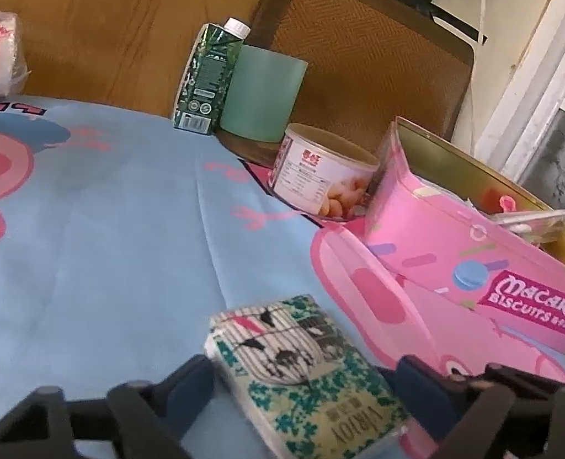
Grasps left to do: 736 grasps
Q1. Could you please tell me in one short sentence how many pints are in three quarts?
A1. There are six pints in three quarts.

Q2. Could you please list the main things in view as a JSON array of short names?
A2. ["green drink carton", "pale green cup", "round tub with a pink and white label", "pink box", "green and white patterned packet", "blue and pink table cover", "brown chair back", "black gripper fingers"]

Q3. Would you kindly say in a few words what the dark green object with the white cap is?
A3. A drink carton

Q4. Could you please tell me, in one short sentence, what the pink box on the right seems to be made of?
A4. The pink box seems to be made of cardboard.

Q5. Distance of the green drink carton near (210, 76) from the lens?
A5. 0.408 meters.

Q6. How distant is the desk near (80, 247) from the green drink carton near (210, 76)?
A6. 0.276 meters.

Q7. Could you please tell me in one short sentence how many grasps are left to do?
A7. There are 736 grasps left to do.

